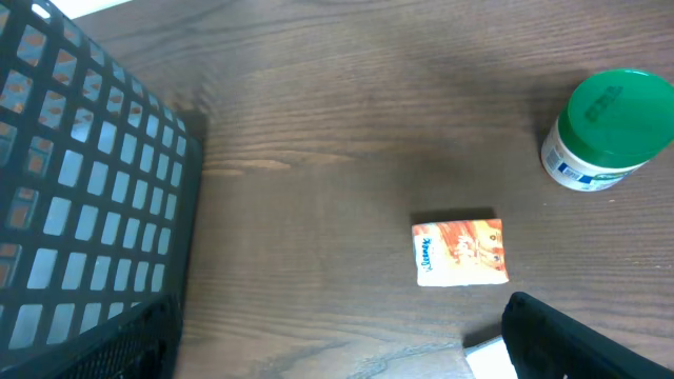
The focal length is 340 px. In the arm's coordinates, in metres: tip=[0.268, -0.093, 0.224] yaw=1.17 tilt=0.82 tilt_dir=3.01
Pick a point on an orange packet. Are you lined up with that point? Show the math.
Orange packet: at (459, 254)
Going straight down, the gripper lands at: (407, 309)
Gap right in the image ≈ 0.047 m
Gap up in the image ≈ 0.044 m
Image right, in the arm's axes = (cos(yaw), sin(yaw)) = (cos(1.17), sin(1.17)) = (0.390, 0.921)
Image up, in the arm's axes = (-sin(yaw), cos(yaw)) = (-0.921, 0.390)
Move = gap right · image right + gap up · image up = 0.047 · (0.390, 0.921) + 0.044 · (-0.921, 0.390) = (-0.022, 0.060) m
Goal = tip + move = (0.268, -0.093) + (-0.022, 0.060) = (0.246, -0.033) m
Length of the move = √((-0.022)² + 0.060²) = 0.064 m
Lined up (within 0.02 m)? 0.064 ≥ 0.02, so no
